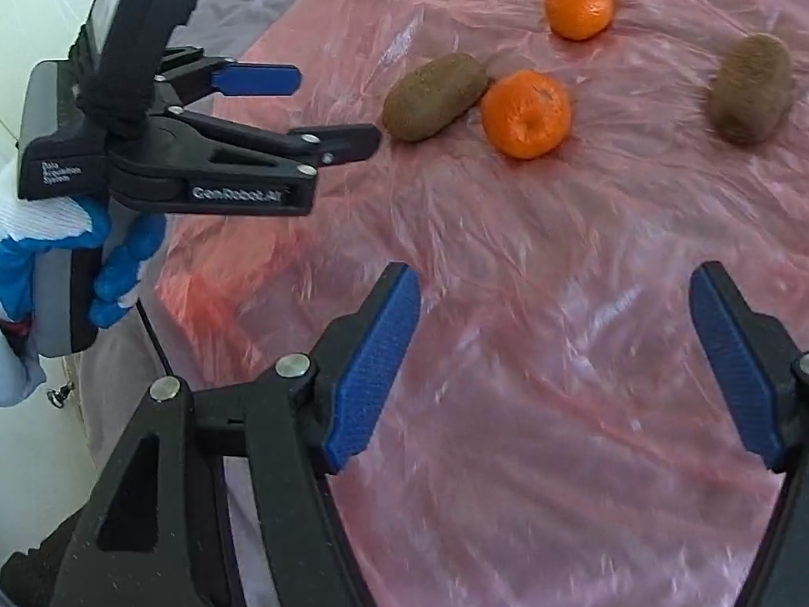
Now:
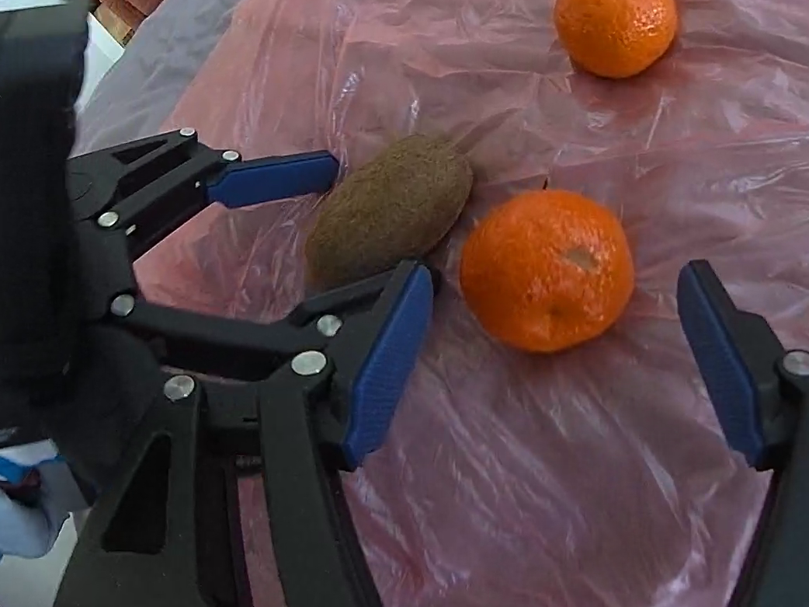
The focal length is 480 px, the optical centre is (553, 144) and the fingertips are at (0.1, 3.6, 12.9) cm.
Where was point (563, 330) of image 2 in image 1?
[531, 135]
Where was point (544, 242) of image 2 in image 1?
[527, 88]
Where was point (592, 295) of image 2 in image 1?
[549, 116]
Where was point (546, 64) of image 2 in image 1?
[536, 28]
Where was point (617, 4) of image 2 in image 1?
out of view
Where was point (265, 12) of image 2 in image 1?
out of view
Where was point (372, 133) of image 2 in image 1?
[426, 54]
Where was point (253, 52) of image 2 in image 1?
[337, 6]
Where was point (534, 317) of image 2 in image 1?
[517, 125]
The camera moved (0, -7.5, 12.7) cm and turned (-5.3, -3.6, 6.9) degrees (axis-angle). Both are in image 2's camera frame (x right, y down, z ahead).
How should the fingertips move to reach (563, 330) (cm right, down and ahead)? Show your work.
In image 1: (531, 135)
Lens distortion: small
Corrected for the turn = (531, 135) rotated by (5.3, 3.6, -6.9) degrees = (557, 91)
Disparity in y = 91 − 330 = -239 px
Pixels from centre = 91 − 144 = -53 px
Depth = (focal length × move down − pixels from centre × move ahead) / disparity = (480 × (-7.5) − (-53) × 12.7) / (-239) = (-3600 − (-673.1)) / (-239) = -2926.9 / (-239) = 12.2 cm
Right of the camera ≈ 0.3 cm
Down from the camera ≈ 5.0 cm
From the fingertips = (right, down, depth) − fingertips = (0.3, 5.0, 12.2) − (0.1, 3.6, 12.9) = (0.2, 1.4, -0.7) cm
Is that point where the fingertips would close? maybe
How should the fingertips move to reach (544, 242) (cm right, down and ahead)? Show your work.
In image 1: (527, 88)
Lens distortion: small
Corrected for the turn = (527, 88) rotated by (5.3, 3.6, -6.9) degrees = (548, 44)
Disparity in y = 44 − 242 = -198 px
Pixels from centre = 44 − 144 = -100 px
Depth = (focal length × move down − pixels from centre × move ahead) / disparity = (480 × (-7.5) − (-100) × 12.7) / (-198) = (-3600 − (-1270)) / (-198) = -2330 / (-198) = 11.8 cm
Right of the camera = (x − centre x) × depth / focal length = (544 − 553) × 11.8 / 480 = -0.2 cm
Down from the camera = (y − centre y) × depth / focal length = (242 − 144) × 11.8 / 480 = 2.4 cm
From the fingertips = (right, down, depth) − fingertips = (-0.2, 2.4, 11.8) − (0.1, 3.6, 12.9) = (-0.3, -1.2, -1.1) cm
Is that point where the fingertips would close? maybe
